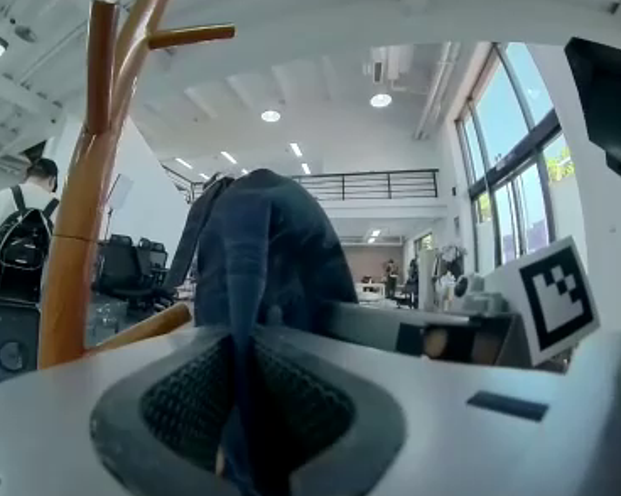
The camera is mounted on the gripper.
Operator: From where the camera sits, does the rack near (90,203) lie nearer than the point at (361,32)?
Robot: Yes
